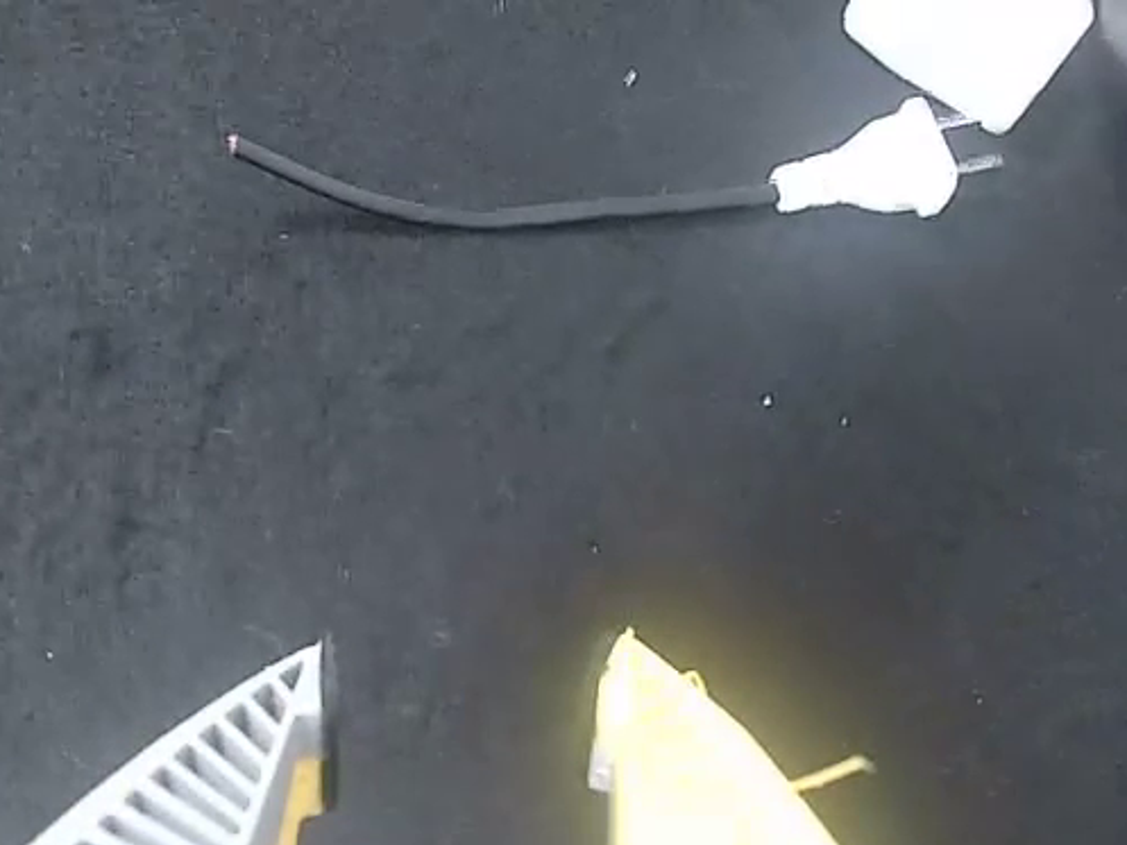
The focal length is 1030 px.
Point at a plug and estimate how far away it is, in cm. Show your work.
Location: (896, 164)
Edges: (860, 129), (902, 210)
Size in pixels = √((902 − 860)² + (210 − 129)²) = 91 px
Real size ≈ 2.2 cm
Distance from the camera = focal length × real size ÷ size in pixels = 1030 × 2.2 ÷ 91 = 24.9 cm
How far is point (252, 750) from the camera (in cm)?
10.8
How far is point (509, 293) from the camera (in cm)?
23.7
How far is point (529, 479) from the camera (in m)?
0.224
